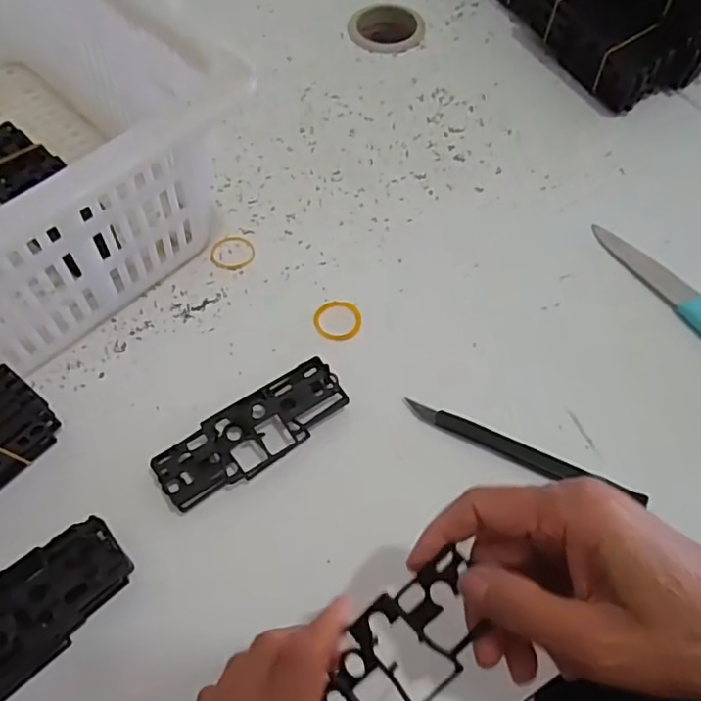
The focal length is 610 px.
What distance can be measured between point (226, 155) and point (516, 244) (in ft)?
0.791

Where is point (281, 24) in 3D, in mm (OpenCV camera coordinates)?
(-65, -304, 587)

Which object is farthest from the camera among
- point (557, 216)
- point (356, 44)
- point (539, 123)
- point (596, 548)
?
point (356, 44)

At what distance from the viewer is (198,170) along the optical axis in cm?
38.9

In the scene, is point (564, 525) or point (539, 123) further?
point (539, 123)

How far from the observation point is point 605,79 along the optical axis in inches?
20.11

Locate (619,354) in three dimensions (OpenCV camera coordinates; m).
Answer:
(0.176, 0.004, 0.405)

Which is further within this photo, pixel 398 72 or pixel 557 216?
pixel 398 72

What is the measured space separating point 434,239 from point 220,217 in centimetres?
16.3

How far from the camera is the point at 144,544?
1.106ft

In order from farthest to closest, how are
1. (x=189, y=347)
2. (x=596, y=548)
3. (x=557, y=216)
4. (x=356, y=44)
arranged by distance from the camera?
(x=356, y=44) → (x=557, y=216) → (x=189, y=347) → (x=596, y=548)

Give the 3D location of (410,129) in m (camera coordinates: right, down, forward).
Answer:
(0.049, -0.181, 0.514)

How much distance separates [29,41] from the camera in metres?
0.548

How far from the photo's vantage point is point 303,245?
17.83 inches

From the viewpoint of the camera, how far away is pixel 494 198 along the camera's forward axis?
476 mm

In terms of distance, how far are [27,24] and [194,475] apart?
445 millimetres

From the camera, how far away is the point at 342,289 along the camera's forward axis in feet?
1.416

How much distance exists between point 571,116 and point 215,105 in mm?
318

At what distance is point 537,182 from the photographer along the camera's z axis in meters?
0.485

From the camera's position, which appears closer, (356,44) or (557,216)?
(557,216)

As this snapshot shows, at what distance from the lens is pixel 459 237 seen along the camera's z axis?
1.492ft

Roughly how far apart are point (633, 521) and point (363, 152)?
0.371 m

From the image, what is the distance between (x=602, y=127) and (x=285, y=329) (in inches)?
12.49
